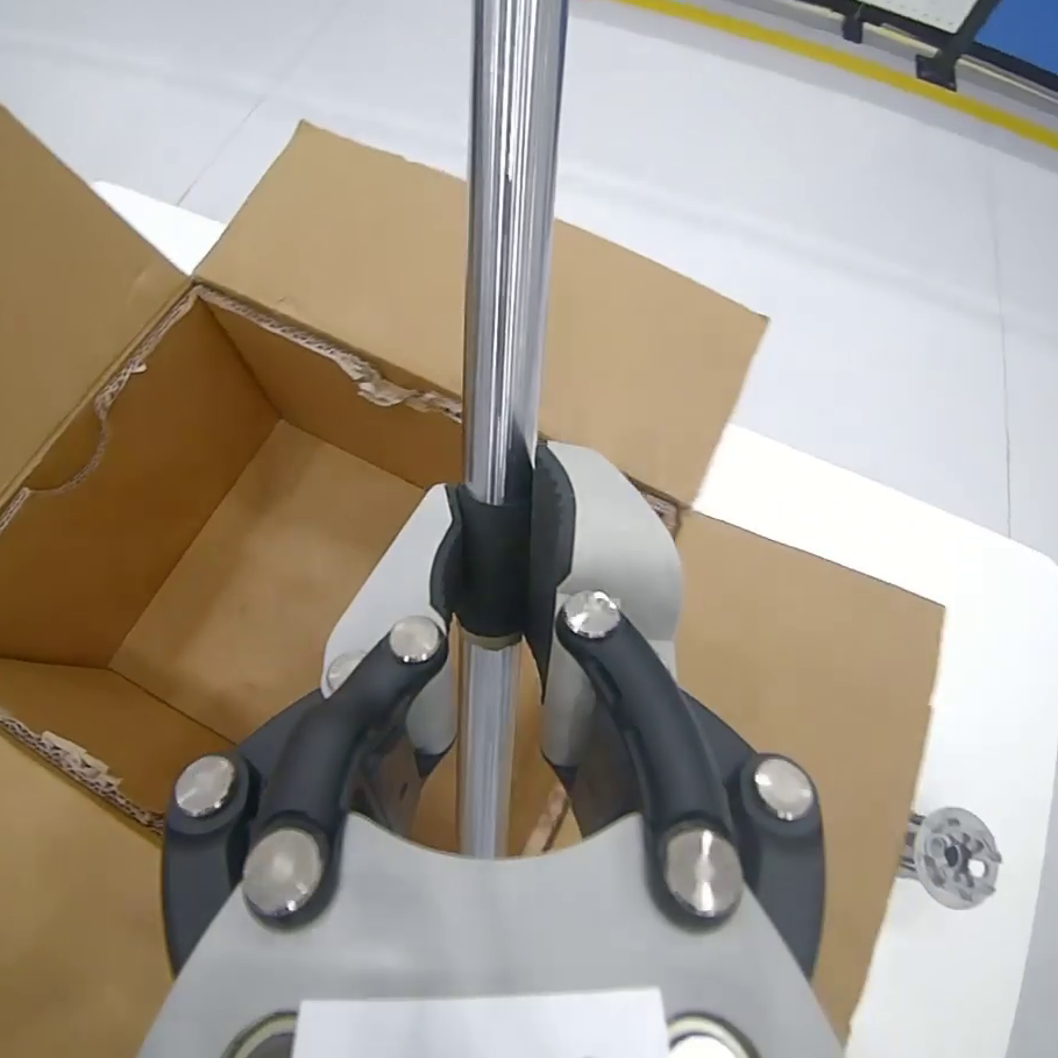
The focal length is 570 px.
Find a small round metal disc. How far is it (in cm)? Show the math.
Location: (949, 857)
Endpoints: (941, 903), (963, 808)
Size in the image = √((963 - 941)² + (903 - 808)²) = 98 px
Actual size ≈ 5.7 cm
Distance from the camera = focal length · actual size / size in the image = 570 · 5.7 / 98 = 33.2 cm
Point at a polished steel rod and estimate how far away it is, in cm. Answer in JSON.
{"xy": [513, 199], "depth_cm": 11.1}
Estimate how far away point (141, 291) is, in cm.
30.0
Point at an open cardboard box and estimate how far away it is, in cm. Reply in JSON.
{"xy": [175, 499], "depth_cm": 38.4}
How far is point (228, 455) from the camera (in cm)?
42.0
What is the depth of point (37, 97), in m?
1.414
